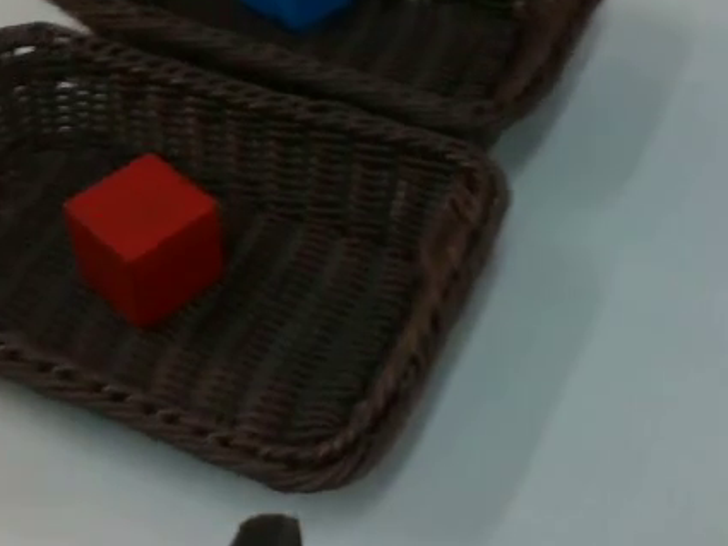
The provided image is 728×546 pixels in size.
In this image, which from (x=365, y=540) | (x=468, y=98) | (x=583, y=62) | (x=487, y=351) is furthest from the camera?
(x=583, y=62)

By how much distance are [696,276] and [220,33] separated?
0.868ft

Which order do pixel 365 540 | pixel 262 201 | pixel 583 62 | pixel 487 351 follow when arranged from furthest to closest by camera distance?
pixel 583 62
pixel 262 201
pixel 487 351
pixel 365 540

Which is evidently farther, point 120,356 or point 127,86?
point 127,86

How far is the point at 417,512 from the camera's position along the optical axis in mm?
424

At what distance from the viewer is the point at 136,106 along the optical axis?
0.53 metres

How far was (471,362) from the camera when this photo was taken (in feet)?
1.56

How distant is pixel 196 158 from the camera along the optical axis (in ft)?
1.74

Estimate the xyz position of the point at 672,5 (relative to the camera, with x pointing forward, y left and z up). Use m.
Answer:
(0.664, -0.192, 0.167)

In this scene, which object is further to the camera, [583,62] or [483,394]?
[583,62]

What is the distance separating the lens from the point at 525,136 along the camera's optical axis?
1.911ft

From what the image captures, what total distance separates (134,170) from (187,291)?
6.0cm

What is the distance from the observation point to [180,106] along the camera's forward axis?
52.3 centimetres

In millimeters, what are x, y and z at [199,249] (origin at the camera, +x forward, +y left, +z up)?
(466, 74, 11)

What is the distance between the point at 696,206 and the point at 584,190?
5.6cm

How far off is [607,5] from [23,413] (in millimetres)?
432

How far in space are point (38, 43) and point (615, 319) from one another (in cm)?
32.1

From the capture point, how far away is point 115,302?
0.47 meters

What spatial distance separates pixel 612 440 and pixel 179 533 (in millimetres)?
186

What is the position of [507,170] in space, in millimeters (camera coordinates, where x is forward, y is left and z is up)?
(564, -77, 55)

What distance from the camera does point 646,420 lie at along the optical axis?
1.491 ft

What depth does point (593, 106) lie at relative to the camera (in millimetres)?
599

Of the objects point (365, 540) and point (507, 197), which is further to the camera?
point (507, 197)
